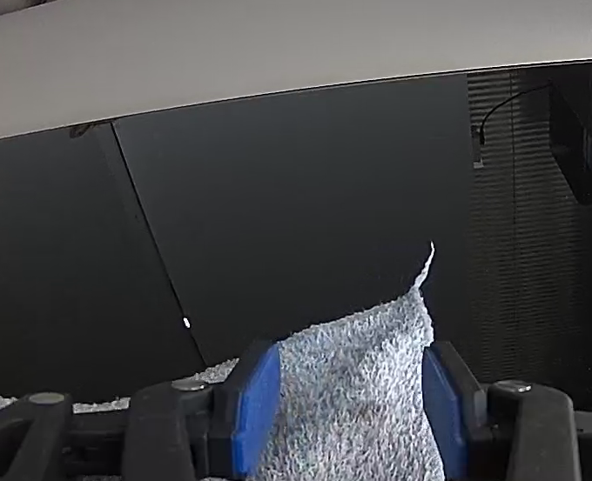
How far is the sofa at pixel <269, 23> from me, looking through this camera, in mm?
664 mm
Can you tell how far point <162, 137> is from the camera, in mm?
382 mm
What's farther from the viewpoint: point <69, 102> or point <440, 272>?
point <69, 102>
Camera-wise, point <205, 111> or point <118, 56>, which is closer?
point <205, 111>
